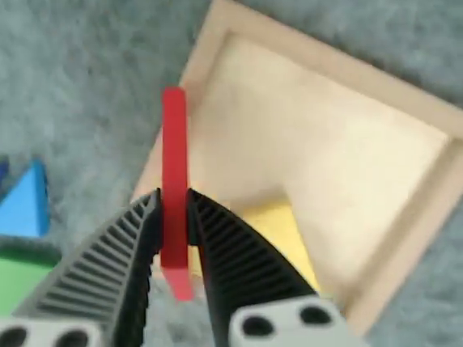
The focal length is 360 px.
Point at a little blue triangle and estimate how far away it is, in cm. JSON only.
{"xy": [24, 205], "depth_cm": 16.9}
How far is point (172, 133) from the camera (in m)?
0.130
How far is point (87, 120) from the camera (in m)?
0.166
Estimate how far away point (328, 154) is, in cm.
15.6
